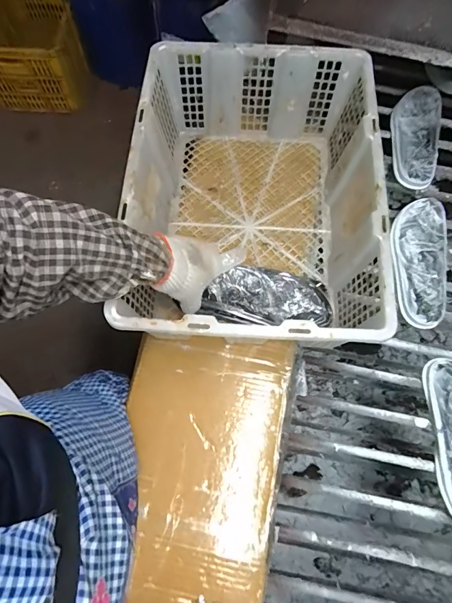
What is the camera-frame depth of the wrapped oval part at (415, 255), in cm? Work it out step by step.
Opposite edges: (420, 198), (420, 329)
True size parallel to the image plane ~ 24.2 cm
Apparent size = 329 - 198 = 131 px
Focal length ~ 380 px
Depth = focal length * true size / apparent size = 380 * 24.2 / 131 = 70.2 cm
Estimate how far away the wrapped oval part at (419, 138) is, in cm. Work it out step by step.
Opposite edges: (418, 86), (412, 190)
True size parallel to the image plane ~ 22.1 cm
Apparent size = sqrt((418 - 412)**2 + (190 - 86)**2) = 104 px
Depth = focal length * true size / apparent size = 380 * 22.1 / 104 = 80.8 cm
